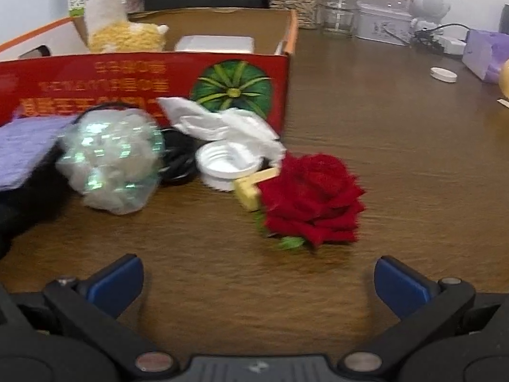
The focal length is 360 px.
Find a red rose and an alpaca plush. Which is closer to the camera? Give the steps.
Red rose: at (311, 200), depth ≈ 17.9 cm
Alpaca plush: at (112, 34), depth ≈ 39.4 cm
Compare the depths: 17.9 < 39.4
Closer: red rose
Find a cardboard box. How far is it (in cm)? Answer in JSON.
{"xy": [40, 73], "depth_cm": 25.0}
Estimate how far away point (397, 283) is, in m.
0.112
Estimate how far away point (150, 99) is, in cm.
25.9
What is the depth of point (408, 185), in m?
0.238
